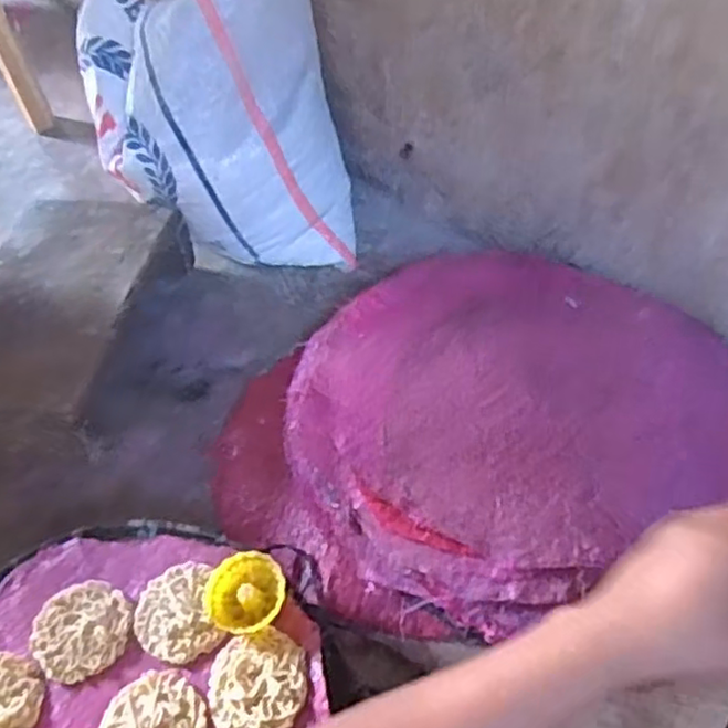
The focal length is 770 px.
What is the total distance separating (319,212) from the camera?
0.958 meters

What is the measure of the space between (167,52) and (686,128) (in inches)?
20.79

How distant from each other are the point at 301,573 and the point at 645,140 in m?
0.514

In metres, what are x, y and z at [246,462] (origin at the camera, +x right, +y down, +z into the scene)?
(-0.119, 0.100, 0.791)

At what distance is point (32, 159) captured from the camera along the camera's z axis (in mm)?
1196

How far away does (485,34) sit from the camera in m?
0.770

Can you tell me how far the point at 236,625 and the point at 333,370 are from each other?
10.98 inches

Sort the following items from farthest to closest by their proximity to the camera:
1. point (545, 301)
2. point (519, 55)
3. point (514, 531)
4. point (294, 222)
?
point (294, 222) → point (545, 301) → point (519, 55) → point (514, 531)

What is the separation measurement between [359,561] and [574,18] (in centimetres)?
52.6

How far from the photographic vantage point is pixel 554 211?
0.851 meters

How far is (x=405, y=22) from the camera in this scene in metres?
0.847

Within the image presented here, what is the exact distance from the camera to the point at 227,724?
1.858ft

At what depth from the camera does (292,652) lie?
58.9 cm

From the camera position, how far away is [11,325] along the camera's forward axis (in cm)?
82.1

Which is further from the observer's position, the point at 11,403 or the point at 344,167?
the point at 344,167

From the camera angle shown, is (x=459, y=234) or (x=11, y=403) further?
(x=459, y=234)

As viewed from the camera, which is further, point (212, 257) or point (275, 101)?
point (212, 257)

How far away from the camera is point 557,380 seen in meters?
0.760

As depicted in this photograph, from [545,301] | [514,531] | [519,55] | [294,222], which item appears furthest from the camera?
[294,222]

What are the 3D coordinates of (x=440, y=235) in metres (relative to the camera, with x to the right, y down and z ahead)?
(0.101, -0.169, 1.005)

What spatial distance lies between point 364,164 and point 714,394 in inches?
21.61

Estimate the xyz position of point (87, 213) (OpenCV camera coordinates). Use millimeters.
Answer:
(-333, -182, 933)

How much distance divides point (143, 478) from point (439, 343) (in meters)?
0.337
